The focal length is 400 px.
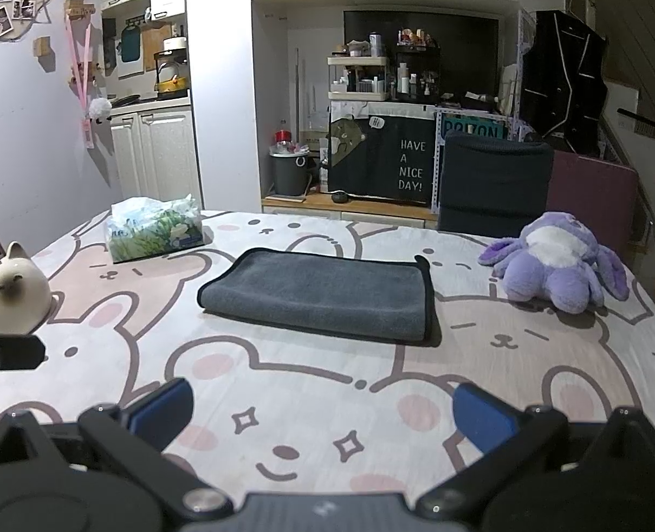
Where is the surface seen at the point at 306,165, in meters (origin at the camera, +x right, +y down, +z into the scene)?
(-0.131, -0.627, 2.464)

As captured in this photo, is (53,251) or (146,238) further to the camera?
(53,251)

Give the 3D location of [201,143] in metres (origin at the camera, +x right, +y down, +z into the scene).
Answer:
(-0.801, -0.788, 2.413)

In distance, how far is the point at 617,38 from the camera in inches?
57.60

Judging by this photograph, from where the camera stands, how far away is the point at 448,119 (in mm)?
2007

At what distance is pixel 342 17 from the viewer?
2233 mm

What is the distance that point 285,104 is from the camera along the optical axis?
8.336ft

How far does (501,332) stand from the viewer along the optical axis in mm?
482

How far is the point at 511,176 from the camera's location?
123.6 cm

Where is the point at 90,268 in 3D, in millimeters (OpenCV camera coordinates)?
(-434, 0, 650)

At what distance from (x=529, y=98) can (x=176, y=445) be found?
6.895 ft

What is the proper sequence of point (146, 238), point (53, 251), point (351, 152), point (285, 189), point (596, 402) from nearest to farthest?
point (596, 402)
point (146, 238)
point (53, 251)
point (351, 152)
point (285, 189)

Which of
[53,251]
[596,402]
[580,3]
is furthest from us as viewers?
[580,3]

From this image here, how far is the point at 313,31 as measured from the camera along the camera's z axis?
232.4 centimetres

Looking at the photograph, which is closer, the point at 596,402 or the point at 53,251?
the point at 596,402

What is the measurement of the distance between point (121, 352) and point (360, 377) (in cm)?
29.7

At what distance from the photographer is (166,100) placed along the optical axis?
7.694 feet

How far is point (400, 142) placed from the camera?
2.188 m

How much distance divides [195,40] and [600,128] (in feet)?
7.727

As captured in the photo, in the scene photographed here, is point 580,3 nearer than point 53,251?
No

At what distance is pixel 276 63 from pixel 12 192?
1.881 metres

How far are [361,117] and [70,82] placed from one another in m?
1.579

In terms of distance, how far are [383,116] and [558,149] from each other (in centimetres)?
98.5
